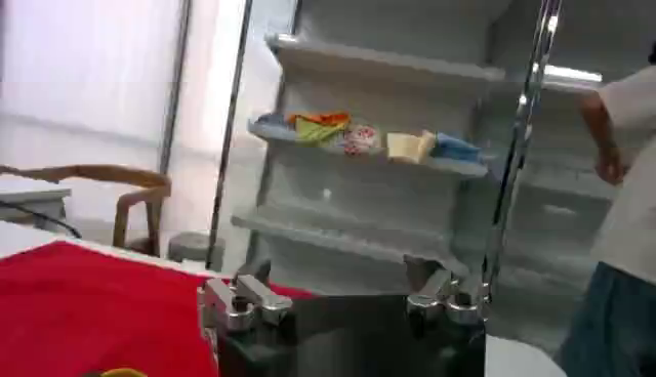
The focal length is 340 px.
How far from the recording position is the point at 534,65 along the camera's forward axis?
3.321 ft

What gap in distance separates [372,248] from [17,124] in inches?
94.62

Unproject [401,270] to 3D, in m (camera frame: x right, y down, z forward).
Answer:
(0.317, 0.347, 1.555)

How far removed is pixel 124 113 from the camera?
2005 millimetres

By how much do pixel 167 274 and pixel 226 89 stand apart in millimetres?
1550

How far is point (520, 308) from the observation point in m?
1.114

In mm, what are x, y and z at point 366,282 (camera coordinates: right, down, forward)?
(160, 405, 1581)

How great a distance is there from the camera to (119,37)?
1967 millimetres

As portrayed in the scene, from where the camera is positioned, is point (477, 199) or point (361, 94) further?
point (361, 94)

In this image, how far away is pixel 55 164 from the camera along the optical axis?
210.9 cm

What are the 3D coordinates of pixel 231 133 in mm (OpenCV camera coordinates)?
(-352, -214, 1183)

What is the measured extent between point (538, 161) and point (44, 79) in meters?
2.710

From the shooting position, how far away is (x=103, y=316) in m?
0.398

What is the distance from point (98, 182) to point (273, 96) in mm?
1252

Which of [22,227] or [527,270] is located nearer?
[22,227]

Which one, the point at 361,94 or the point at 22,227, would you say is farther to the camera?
the point at 361,94

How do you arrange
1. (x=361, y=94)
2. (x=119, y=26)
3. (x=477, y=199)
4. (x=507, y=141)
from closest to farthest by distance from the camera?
1. (x=507, y=141)
2. (x=477, y=199)
3. (x=361, y=94)
4. (x=119, y=26)

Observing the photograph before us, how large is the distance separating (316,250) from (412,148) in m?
0.697

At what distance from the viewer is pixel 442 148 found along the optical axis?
121.1cm

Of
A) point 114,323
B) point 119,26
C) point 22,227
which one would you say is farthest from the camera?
point 119,26

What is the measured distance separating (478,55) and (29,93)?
2.608 m

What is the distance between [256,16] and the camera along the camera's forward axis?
1.176 meters

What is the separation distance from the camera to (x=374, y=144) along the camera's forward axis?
3.921ft
